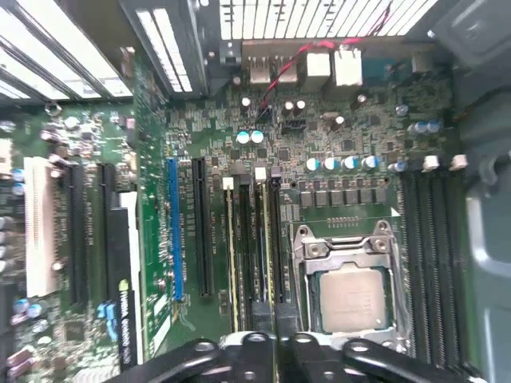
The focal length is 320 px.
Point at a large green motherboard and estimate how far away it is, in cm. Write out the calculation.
Pixel: (254, 193)
Opposite edges: (52, 222), (462, 203)
Size in the image = √((462 - 52)² + (222 - 203)²) = 410 px
Physical size ≈ 28.3 cm
Distance from the camera = focal length · physical size / size in the image = 320 · 28.3 / 410 = 22.1 cm
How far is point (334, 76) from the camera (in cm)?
19.6
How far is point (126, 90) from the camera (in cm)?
20.2
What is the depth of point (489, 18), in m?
0.15
